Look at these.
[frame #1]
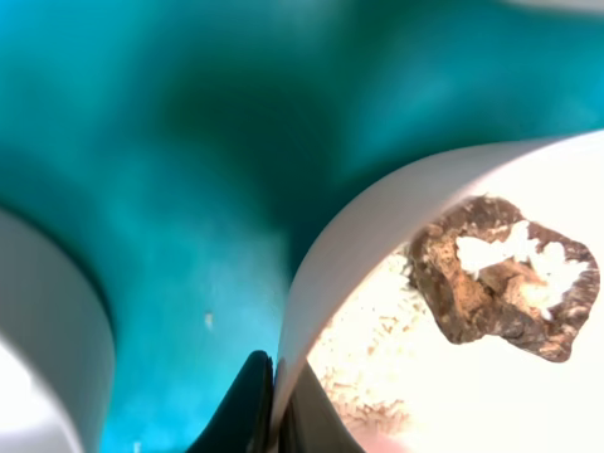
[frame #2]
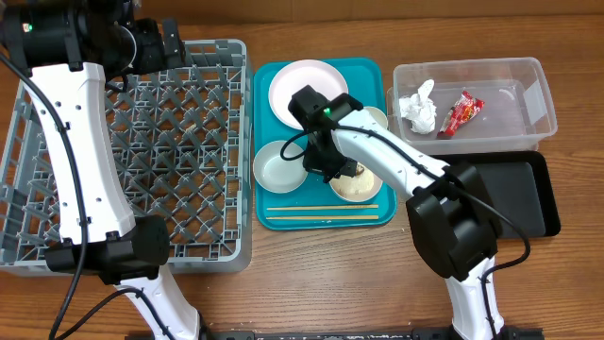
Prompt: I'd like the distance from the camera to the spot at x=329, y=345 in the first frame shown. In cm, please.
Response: 12.2 cm

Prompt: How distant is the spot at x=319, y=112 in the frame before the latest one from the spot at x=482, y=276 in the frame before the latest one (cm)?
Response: 7.0 cm

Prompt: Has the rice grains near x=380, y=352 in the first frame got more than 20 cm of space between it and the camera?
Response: no

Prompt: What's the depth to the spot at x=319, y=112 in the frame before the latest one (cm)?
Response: 10.9 cm

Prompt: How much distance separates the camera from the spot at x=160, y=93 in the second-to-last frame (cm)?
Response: 10.5 cm

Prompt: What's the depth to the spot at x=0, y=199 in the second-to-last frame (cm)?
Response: 11.4 cm

